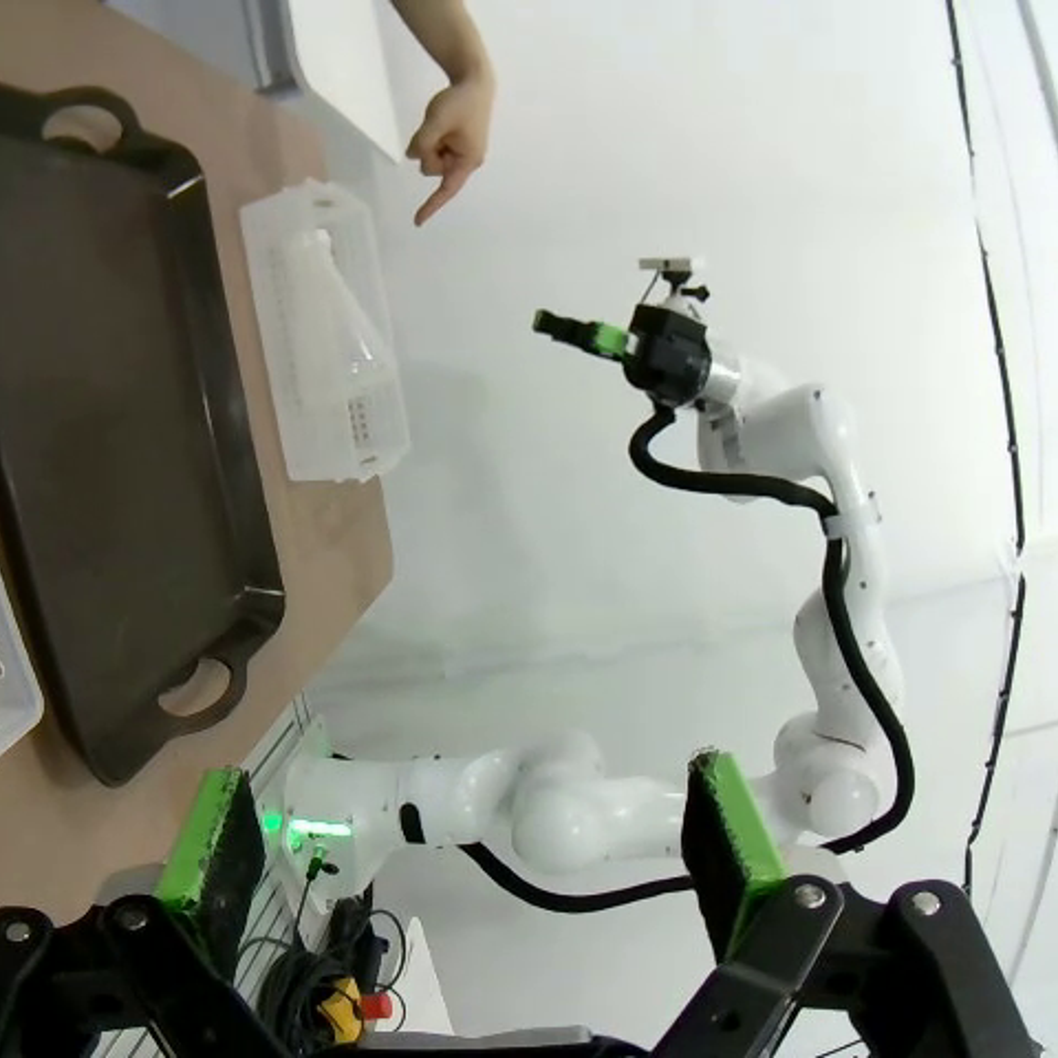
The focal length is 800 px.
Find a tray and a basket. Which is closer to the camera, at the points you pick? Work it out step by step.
Tray: pixel (104, 369), depth ≈ 46.9 cm
Basket: pixel (309, 243), depth ≈ 67.7 cm
Compare the depths: 46.9 < 67.7
Closer to the camera: tray
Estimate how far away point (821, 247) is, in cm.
143.2
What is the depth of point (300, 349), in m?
0.710
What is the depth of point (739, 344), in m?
1.527
